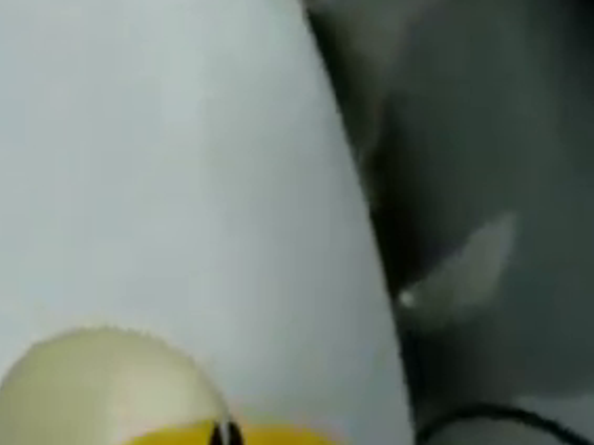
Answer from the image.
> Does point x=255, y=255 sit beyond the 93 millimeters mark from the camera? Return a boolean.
true
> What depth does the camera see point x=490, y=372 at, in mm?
Looks like 196 millimeters.
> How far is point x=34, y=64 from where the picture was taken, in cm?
Close to 26.6 centimeters.
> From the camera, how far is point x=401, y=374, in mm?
About 210 millimeters.
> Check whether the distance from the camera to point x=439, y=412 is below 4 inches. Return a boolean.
false
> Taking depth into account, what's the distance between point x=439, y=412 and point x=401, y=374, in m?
Straight line: 0.035 meters.
